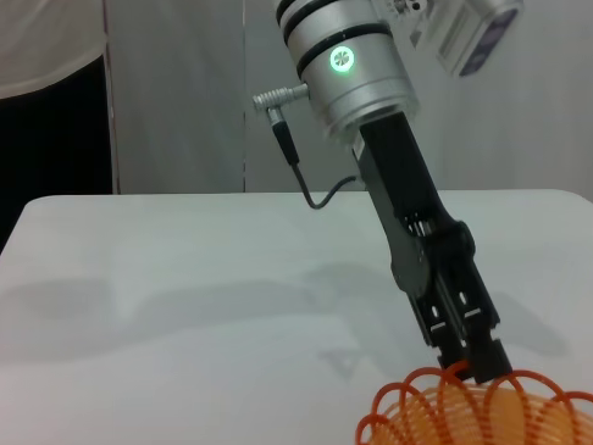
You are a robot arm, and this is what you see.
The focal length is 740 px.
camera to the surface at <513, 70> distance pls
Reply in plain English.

The surface at <513, 70> has a depth from the camera of 120.8 cm.

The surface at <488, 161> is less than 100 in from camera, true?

Yes

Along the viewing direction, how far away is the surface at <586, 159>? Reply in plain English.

In camera coordinates, the surface at <586, 159> has a depth of 101.3 cm.

